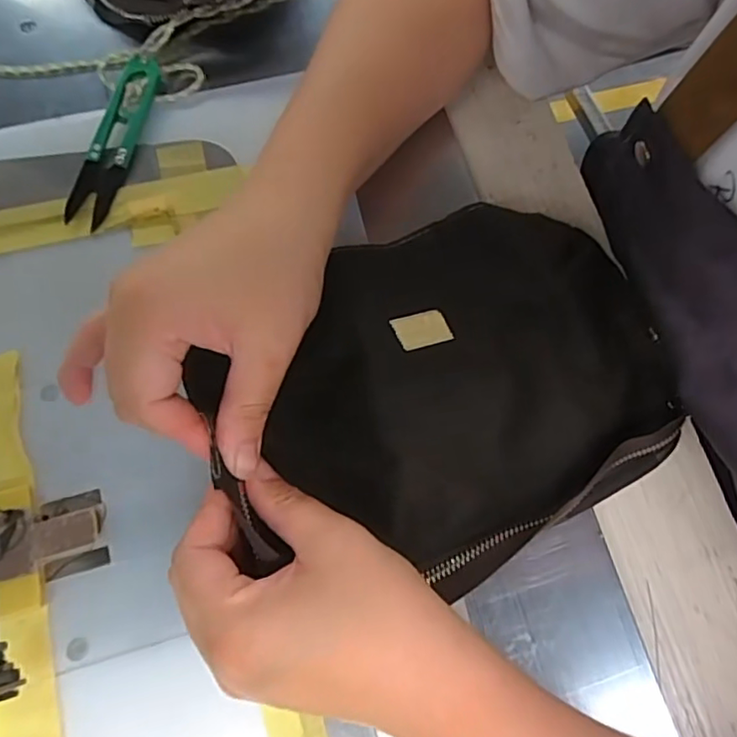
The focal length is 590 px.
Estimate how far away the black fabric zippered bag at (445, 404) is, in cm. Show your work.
Endpoints: (280, 478), (611, 258)
Real size ≈ 18.4 cm
Size in pixels = √((611 - 280)² + (478 - 258)²) = 397 px
Depth = focal length · real size / size in pixels = 590 · 18.4 / 397 = 27.3 cm
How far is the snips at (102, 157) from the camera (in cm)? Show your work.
Endpoints: (139, 55), (68, 223)
Real size ≈ 9.9 cm
Size in pixels = √((139 - 68)² + (223 - 55)²) = 182 px
Depth = focal length · real size / size in pixels = 590 · 9.9 / 182 = 32.1 cm
